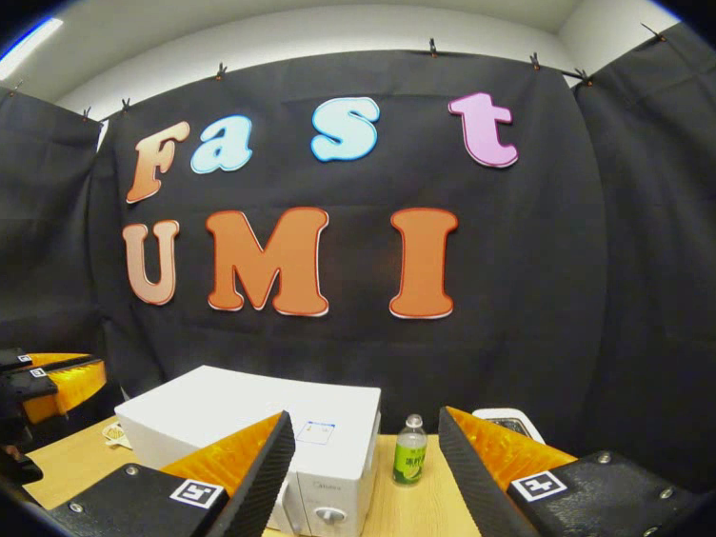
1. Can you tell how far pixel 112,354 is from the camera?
Depth: 807 millimeters.
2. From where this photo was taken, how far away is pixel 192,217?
It's about 761 millimeters away.
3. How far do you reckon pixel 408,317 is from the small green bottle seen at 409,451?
Close to 354 millimeters.
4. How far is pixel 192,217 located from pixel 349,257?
It comes to 471 millimeters.
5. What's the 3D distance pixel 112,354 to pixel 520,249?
It comes to 1384 millimeters.
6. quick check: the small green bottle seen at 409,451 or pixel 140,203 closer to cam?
The small green bottle seen at 409,451, by the look of it.
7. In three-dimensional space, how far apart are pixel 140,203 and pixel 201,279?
398 millimeters
